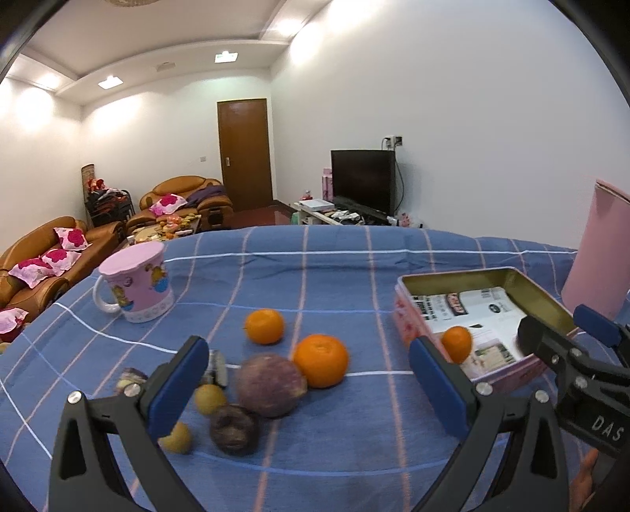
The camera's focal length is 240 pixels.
depth of the smaller orange at pixel (264,326) relative to the darker round fruit at pixel (234,429), how much more
A. 161 mm
B. 262 mm
C. 99 mm
Answer: C. 99 mm
Let me know the depth of the checked blue cloth at pixel (334,276).
A. 149 mm
B. 674 mm
C. 317 mm
Answer: C. 317 mm
Find the depth of the point at (480,344).
A. 135 mm
B. 201 mm
C. 300 mm
Answer: B. 201 mm
Now determine: the pink mug at pixel (136,282) or the dull purple fruit at pixel (271,385), which is farther from the camera?
A. the pink mug
B. the dull purple fruit
Answer: A. the pink mug
From where this photo was taken, how far away is the point at (187,198)?
A. 1464 mm
B. 6734 mm
C. 3140 mm
Answer: C. 3140 mm
